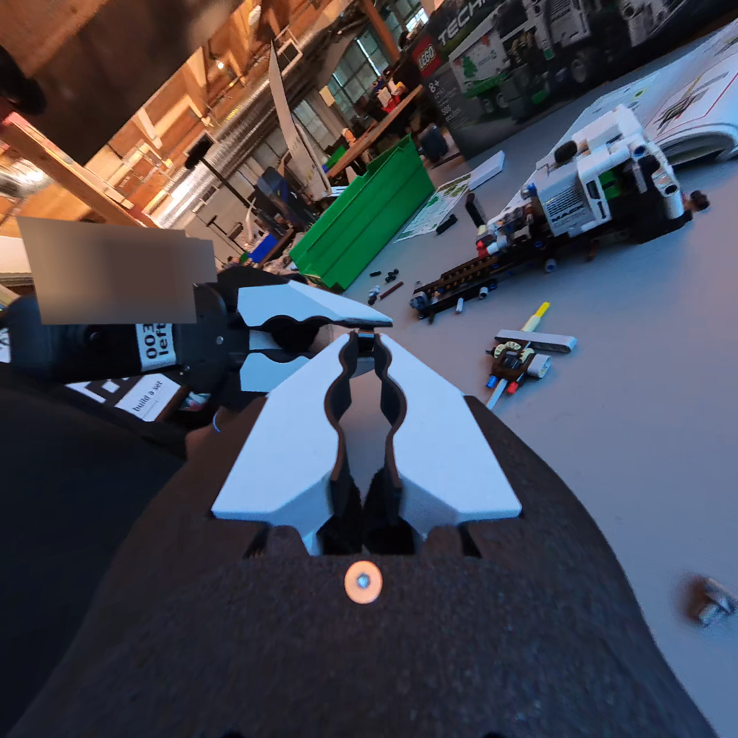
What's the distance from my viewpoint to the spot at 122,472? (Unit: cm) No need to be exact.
24cm.
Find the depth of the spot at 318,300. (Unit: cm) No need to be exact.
17cm.
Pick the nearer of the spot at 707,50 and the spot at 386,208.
The spot at 707,50.
